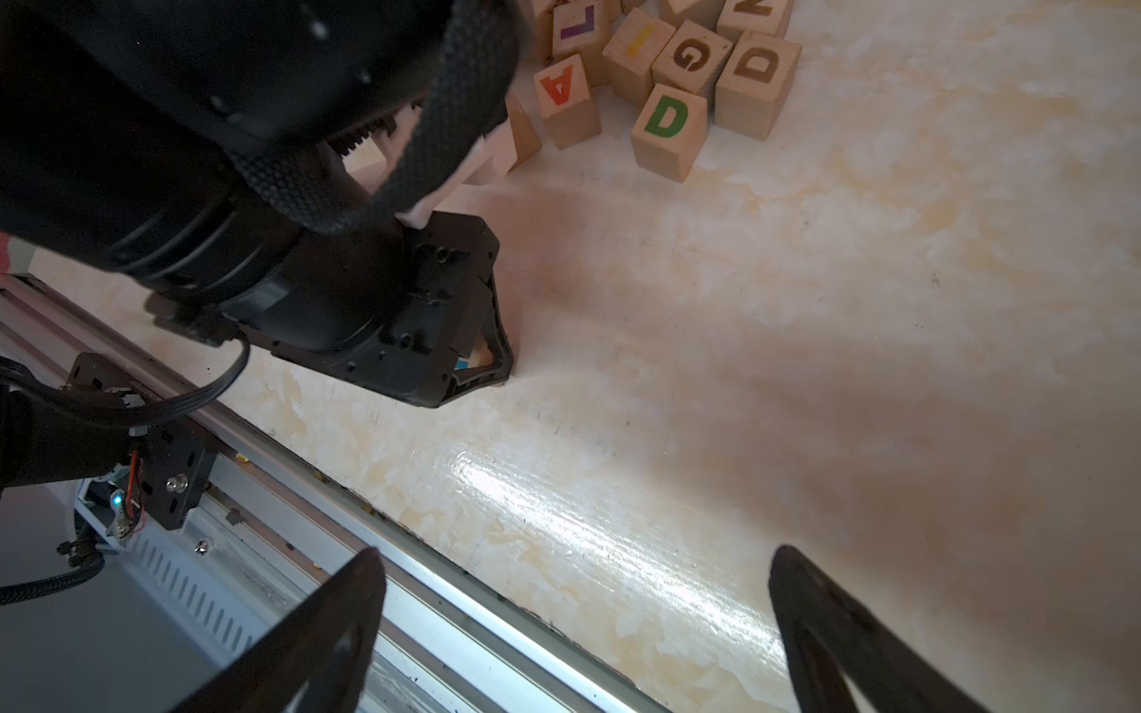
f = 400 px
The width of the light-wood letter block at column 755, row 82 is 1.3 inches.
